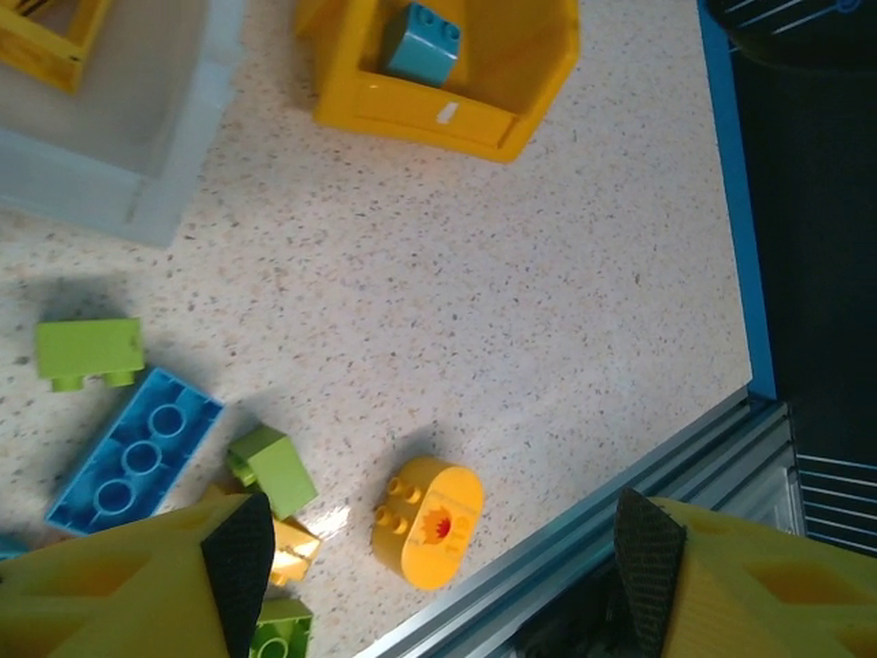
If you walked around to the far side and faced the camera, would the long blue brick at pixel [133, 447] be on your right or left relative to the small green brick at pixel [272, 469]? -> right
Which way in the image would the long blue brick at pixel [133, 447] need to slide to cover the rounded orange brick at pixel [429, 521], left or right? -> right
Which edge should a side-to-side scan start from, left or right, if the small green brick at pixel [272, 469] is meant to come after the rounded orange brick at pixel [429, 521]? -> right
